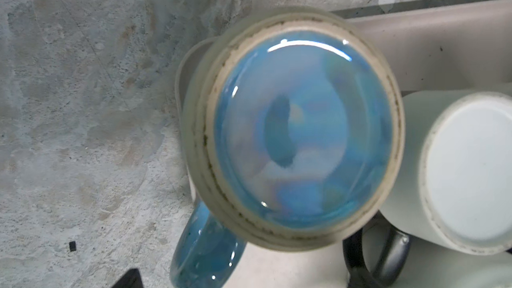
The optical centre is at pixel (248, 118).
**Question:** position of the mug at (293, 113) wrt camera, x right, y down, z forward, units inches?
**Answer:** (0.7, -0.2, 3.6)

